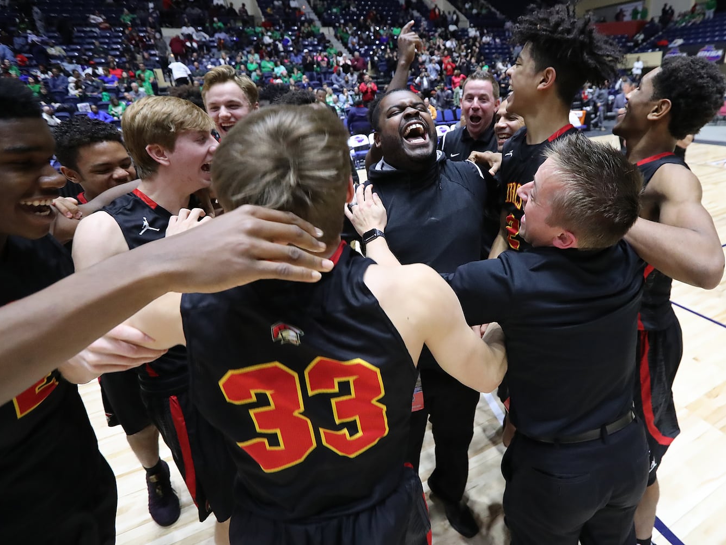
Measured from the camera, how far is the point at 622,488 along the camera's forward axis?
1.49m

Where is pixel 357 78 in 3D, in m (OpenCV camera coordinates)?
(-0.21, -7.51, 16.50)

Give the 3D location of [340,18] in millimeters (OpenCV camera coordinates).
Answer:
(-1116, -12355, 20775)

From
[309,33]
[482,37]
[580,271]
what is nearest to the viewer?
[580,271]

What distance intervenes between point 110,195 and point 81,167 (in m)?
0.48

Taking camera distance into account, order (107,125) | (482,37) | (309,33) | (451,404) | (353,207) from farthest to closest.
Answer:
(482,37) → (309,33) → (107,125) → (451,404) → (353,207)

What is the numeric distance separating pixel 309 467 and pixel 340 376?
12.0 inches

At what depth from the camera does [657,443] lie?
79.3 inches

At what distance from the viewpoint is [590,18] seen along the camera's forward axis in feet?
7.02

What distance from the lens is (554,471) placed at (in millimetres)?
1466

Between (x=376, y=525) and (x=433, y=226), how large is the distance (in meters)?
1.33

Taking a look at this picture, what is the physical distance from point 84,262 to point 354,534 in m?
1.40

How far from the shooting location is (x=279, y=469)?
1151 mm

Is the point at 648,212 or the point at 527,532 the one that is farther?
the point at 648,212

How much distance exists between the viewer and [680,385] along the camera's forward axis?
10.8 feet

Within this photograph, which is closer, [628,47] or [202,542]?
[202,542]

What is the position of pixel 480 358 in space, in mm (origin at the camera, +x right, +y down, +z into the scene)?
(350, 257, 1279)

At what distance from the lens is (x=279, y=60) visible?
16.1 metres

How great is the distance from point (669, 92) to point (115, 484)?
2935 millimetres

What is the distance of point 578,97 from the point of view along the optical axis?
14.9 metres

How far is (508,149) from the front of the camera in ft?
7.77

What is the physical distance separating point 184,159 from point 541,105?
69.8 inches

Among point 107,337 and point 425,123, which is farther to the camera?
point 425,123
